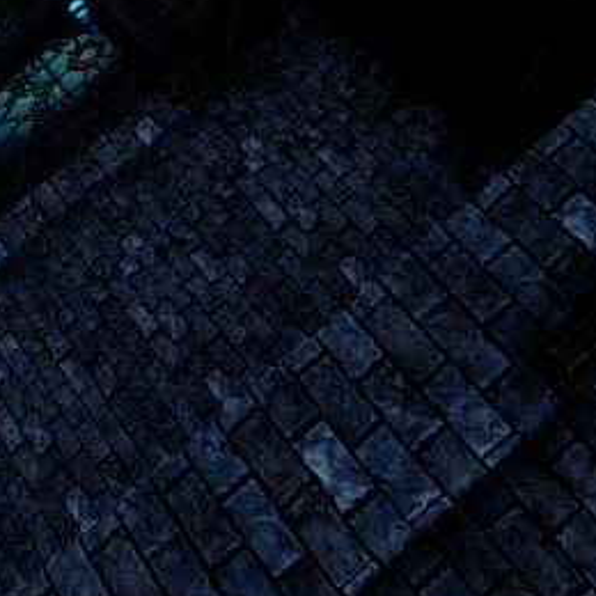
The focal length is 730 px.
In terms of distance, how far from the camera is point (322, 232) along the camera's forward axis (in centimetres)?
683

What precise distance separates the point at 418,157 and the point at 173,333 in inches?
110

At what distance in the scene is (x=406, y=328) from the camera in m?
3.31

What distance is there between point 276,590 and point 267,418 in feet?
2.07

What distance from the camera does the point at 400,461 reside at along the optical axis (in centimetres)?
322

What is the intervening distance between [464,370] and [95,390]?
14.2 ft

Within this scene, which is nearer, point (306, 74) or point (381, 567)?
point (381, 567)

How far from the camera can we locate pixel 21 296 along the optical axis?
6.97m

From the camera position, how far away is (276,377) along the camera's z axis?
3.32m

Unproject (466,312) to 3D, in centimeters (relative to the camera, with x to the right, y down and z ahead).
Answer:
(69, 2, 330)

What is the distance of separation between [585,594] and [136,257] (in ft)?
15.5

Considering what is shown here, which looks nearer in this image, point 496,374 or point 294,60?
point 496,374

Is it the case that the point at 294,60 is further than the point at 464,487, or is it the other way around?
the point at 294,60

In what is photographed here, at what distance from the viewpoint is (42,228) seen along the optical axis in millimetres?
7029

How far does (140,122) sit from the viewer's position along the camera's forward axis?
7.14m

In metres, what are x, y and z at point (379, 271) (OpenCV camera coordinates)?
(0.69, -0.30, 6.72)

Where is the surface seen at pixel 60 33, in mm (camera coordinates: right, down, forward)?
(-2821, -3144, 8015)

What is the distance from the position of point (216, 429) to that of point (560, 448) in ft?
4.78

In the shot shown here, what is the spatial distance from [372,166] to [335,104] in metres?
0.74

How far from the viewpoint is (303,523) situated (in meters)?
3.21

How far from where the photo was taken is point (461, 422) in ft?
10.6
